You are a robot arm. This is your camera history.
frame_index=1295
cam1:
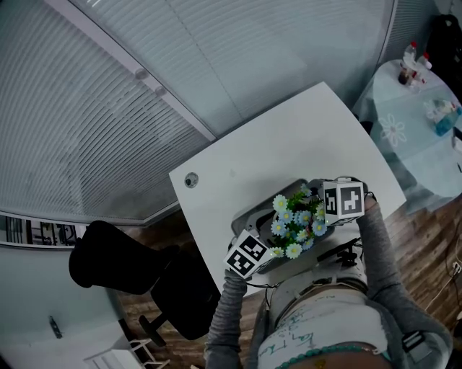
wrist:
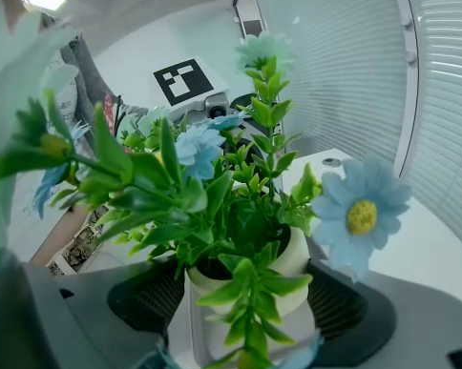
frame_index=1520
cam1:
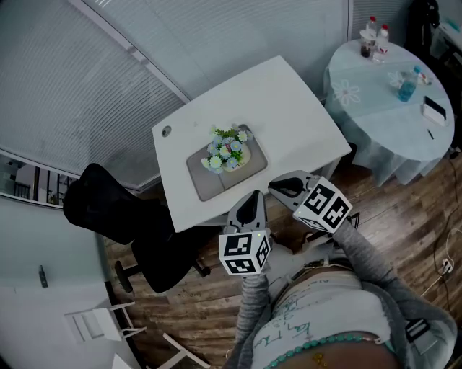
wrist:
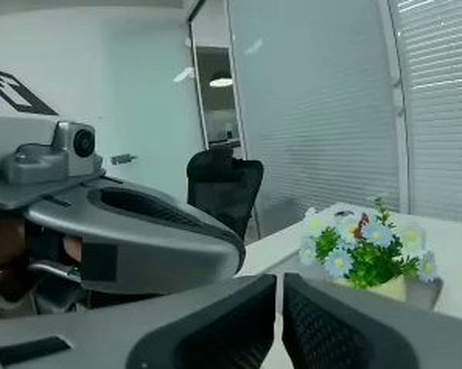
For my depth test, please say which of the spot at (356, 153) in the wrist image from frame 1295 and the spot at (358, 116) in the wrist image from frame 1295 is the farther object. the spot at (356, 153) in the wrist image from frame 1295
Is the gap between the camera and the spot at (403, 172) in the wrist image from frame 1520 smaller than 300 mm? No
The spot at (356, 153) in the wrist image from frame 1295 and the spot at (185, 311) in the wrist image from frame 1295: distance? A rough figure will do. 765 mm or so.
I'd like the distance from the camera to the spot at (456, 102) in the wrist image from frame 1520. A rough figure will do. Somewhere near 455 mm.
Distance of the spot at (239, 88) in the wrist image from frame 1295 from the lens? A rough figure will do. About 1900 mm from the camera.
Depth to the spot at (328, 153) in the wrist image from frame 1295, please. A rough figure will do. I'd say 480 mm.
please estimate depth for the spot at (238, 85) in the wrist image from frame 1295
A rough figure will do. Roughly 1878 mm from the viewpoint.
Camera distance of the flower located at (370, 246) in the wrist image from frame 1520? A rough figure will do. Maybe 251 mm.
